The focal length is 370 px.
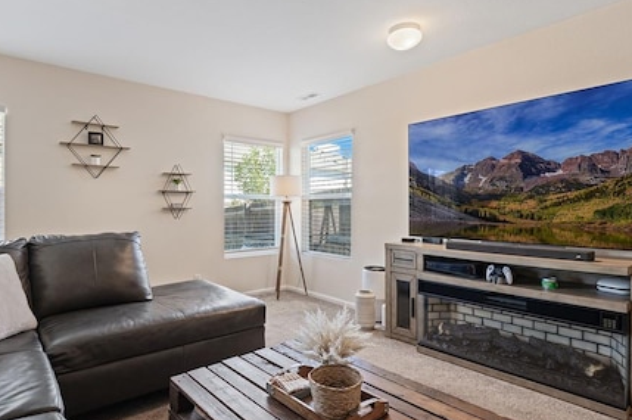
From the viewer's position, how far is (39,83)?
3146mm

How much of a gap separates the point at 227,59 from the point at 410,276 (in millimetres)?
2499

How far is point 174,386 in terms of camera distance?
5.30ft

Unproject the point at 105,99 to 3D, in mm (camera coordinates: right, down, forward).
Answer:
(-2137, -1112, 3520)

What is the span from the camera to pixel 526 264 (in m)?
2.50

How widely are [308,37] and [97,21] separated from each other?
155 cm

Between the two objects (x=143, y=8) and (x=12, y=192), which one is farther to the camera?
(x=12, y=192)

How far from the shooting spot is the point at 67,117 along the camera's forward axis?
10.8ft

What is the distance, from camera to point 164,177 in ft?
12.9

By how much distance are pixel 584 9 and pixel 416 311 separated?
8.03 ft

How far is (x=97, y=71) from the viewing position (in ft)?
11.2

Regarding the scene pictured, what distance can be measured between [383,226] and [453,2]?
2098mm

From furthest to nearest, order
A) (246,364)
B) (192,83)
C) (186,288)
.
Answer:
(192,83) → (186,288) → (246,364)

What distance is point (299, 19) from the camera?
8.59 ft

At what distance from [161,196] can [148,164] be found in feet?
1.23

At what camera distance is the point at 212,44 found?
2.95 meters

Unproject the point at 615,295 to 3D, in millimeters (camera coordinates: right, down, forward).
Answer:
(1728, 499, 2272)

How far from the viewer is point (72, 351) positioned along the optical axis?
1.81 metres

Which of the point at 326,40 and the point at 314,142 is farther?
the point at 314,142

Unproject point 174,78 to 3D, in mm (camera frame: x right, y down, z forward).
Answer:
(-1486, -1358, 3680)

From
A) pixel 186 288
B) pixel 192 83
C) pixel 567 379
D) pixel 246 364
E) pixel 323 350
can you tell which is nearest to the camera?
pixel 323 350

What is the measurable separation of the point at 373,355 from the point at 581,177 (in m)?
1.91

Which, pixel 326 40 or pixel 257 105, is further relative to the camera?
pixel 257 105
